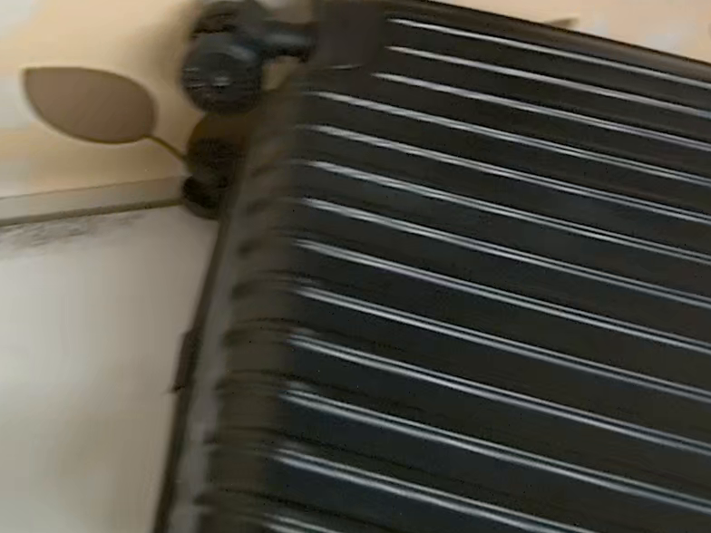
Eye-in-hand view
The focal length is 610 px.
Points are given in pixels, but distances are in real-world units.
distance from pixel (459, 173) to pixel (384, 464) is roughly 13.0 cm
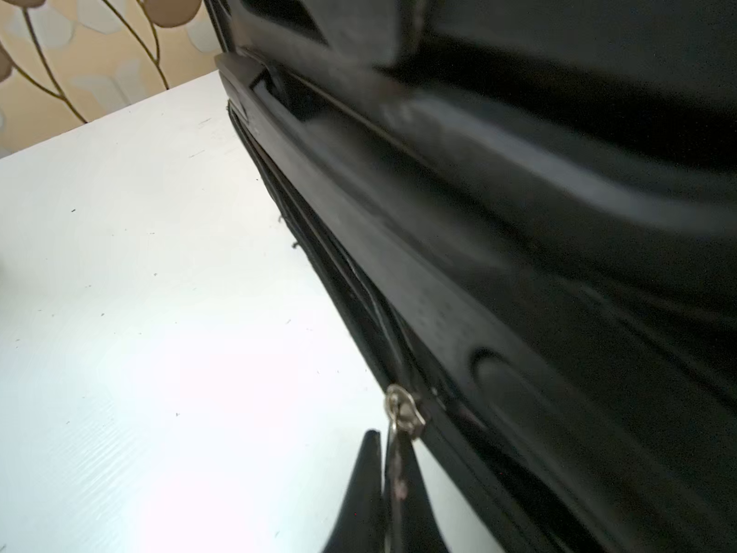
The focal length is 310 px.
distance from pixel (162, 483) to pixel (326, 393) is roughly 9.9 cm
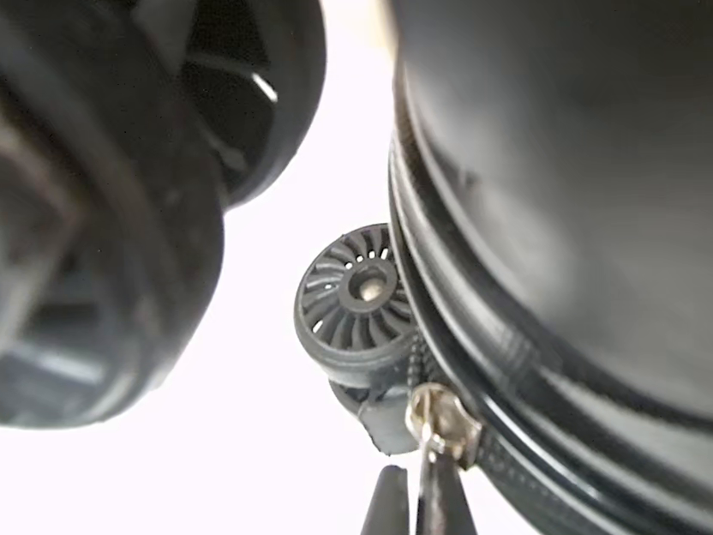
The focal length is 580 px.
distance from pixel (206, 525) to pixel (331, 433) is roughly 5.0 cm
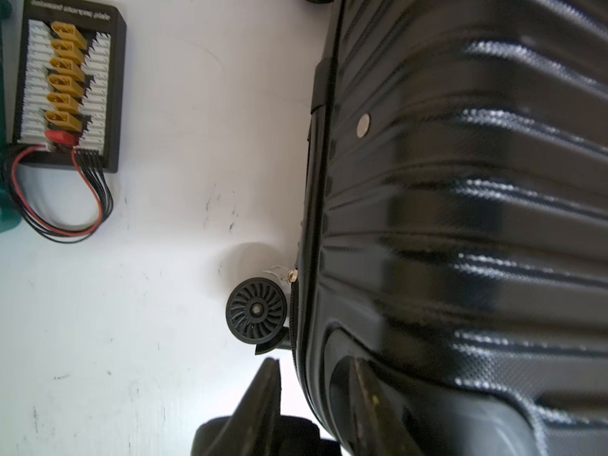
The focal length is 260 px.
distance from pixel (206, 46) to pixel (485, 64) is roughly 27.2 cm
